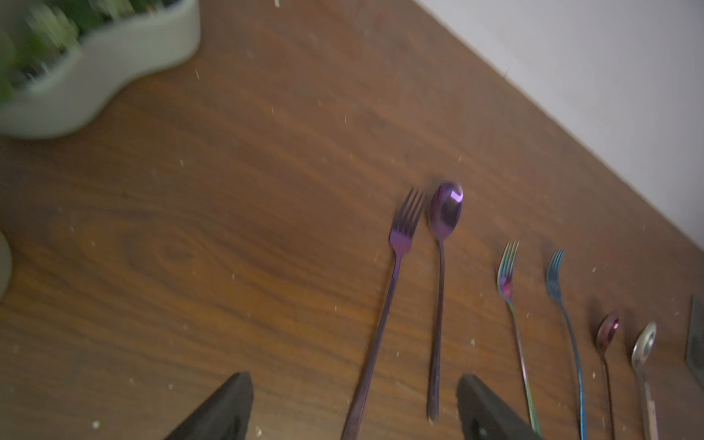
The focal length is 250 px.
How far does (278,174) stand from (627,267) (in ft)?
2.010

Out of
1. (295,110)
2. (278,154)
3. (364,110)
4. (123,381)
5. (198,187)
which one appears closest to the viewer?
(123,381)

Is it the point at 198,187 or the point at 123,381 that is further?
the point at 198,187

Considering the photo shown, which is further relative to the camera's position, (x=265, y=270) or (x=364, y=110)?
(x=364, y=110)

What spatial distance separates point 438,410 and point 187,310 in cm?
23.0

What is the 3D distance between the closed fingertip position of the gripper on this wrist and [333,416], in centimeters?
13.1

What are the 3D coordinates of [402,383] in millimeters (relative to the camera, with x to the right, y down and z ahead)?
(46, 128, 224)

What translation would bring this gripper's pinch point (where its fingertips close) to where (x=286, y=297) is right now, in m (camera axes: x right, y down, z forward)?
(-0.054, -0.001, 0.108)

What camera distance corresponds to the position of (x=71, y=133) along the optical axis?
0.573 ft

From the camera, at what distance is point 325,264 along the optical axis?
224mm

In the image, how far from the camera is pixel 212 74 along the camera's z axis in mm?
229

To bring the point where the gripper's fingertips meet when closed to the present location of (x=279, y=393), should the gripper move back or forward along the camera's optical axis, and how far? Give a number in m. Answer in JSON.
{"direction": "forward", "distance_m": 0.089}

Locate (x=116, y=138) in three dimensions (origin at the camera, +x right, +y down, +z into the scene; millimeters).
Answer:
(-177, -66, 185)

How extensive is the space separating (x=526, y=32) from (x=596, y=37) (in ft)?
0.351

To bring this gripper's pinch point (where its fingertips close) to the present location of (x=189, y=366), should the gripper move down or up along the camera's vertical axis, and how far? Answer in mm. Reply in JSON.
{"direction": "down", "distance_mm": 34}

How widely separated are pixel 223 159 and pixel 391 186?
0.555 feet

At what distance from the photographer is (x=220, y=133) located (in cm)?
21.8

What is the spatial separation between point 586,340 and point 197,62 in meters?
0.566

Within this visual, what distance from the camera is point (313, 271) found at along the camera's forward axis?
0.218 meters

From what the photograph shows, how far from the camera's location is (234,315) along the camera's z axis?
18.6 cm

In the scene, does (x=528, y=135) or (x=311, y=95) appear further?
(x=528, y=135)

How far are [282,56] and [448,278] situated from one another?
0.293 metres

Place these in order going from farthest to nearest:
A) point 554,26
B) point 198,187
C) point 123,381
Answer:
point 554,26 > point 198,187 > point 123,381

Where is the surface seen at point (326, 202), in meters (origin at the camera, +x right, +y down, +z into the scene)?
(-0.025, -0.027, 0.241)

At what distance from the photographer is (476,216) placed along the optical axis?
326 mm

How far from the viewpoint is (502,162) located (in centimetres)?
38.1

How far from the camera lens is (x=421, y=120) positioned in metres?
0.332
